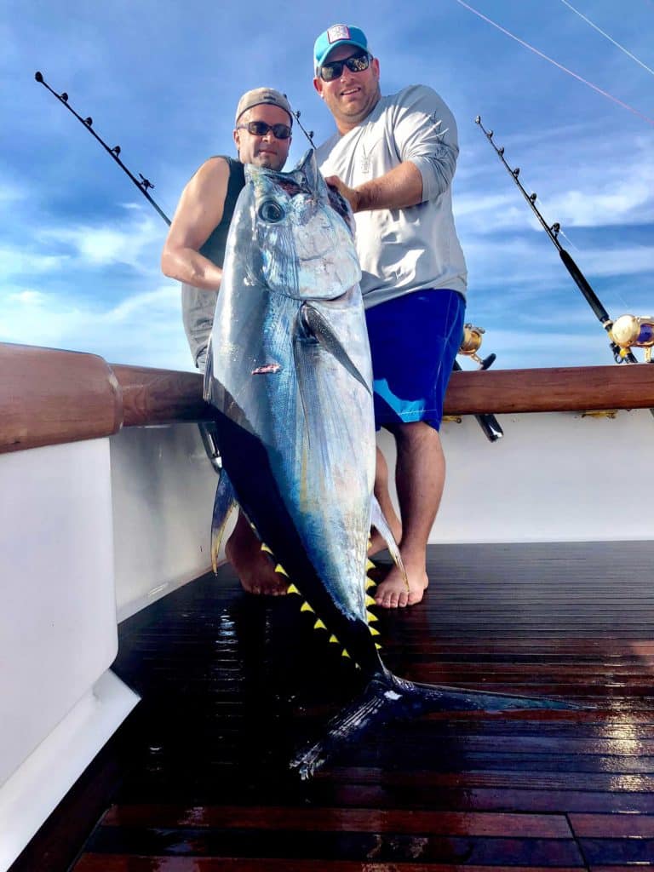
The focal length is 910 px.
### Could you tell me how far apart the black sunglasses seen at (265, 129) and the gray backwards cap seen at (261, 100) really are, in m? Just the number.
0.087

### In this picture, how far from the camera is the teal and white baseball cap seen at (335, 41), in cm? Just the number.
283.3

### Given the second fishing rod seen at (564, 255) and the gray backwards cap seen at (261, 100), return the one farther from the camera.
second fishing rod

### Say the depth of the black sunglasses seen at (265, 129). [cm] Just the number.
288.2

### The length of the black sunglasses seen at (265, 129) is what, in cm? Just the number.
16.4

